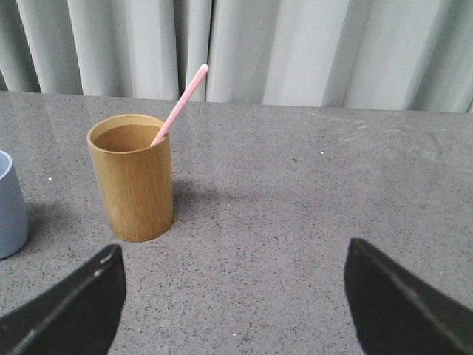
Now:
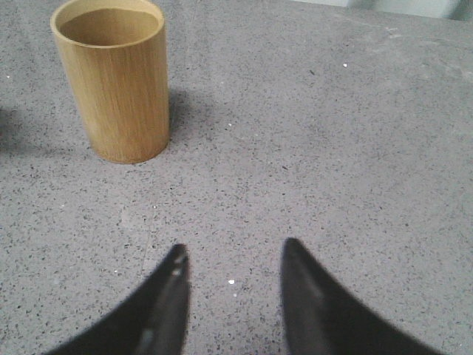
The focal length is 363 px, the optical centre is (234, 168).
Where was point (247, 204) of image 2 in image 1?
[246, 269]
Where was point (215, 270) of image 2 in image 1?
[220, 325]
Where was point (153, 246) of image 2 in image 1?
[168, 308]
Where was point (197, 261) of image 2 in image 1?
[205, 318]
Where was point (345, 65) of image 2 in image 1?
[322, 152]
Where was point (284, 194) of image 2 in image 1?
[276, 259]
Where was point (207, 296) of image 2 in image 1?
[214, 347]
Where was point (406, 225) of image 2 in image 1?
hidden
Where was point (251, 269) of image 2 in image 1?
[251, 323]
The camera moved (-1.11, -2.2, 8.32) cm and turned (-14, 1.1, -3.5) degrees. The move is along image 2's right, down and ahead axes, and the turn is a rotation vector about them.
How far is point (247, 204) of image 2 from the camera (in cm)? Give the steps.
Match in image 1: (246, 269)
Lens distortion: small
Corrected for the turn = (246, 269) rotated by (14, -1.1, 3.5) degrees = (235, 178)
Disparity in y = 178 - 204 = -26 px
Pixels from centre = 178 - 168 = 10 px
Depth = (focal length × move down - pixels from centre × move ahead) / disparity = (363 × (-2.2) - 10 × 8.32) / (-26) = (-798.6 - 83.2) / (-26) = -881.8 / (-26) = 33.9 cm
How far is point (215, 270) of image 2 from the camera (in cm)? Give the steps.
Match in image 1: (220, 325)
Lens distortion: small
Corrected for the turn = (220, 325) rotated by (14, -1.1, 3.5) degrees = (208, 227)
Disparity in y = 227 - 270 = -43 px
Pixels from centre = 227 - 168 = 59 px
Depth = (focal length × move down - pixels from centre × move ahead) / disparity = (363 × (-2.2) - 59 × 8.32) / (-43) = (-798.6 - 490.88) / (-43) = -1289.48 / (-43) = 30.0 cm
